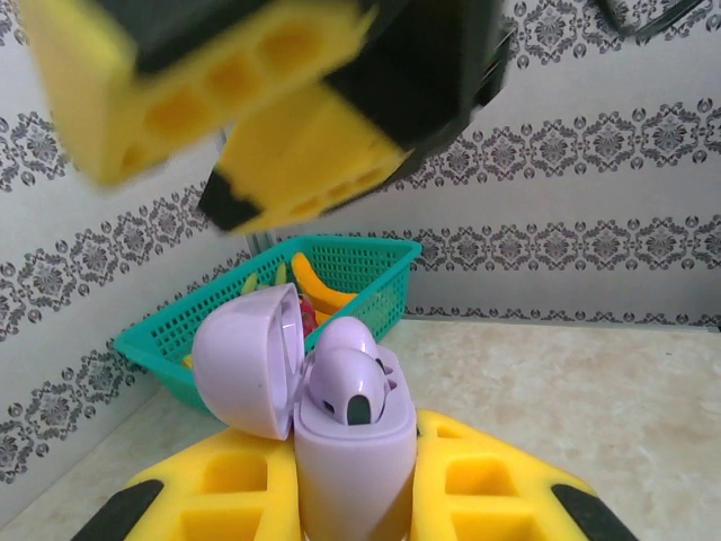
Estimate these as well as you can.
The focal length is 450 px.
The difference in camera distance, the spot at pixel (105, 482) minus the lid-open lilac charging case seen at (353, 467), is 39.9 cm.
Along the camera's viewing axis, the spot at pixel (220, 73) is 7.4 cm out.
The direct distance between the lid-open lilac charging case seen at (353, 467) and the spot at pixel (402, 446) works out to 0.8 cm.
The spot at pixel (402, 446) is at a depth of 7.1 cm.
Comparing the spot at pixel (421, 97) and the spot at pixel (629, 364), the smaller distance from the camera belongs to the spot at pixel (421, 97).
